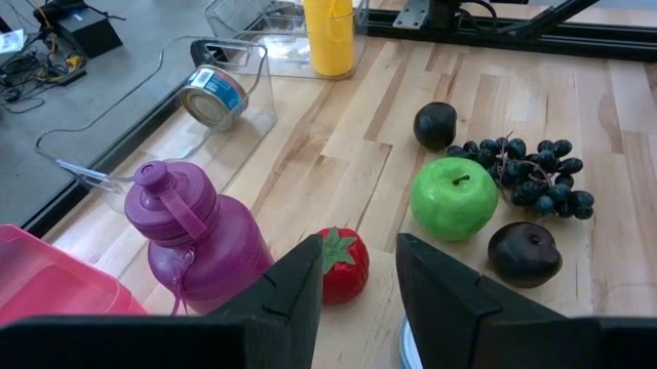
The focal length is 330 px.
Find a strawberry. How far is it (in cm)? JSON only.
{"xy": [342, 265], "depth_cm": 27.3}
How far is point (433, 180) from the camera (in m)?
0.31
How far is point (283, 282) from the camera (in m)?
0.07
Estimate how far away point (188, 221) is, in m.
0.17
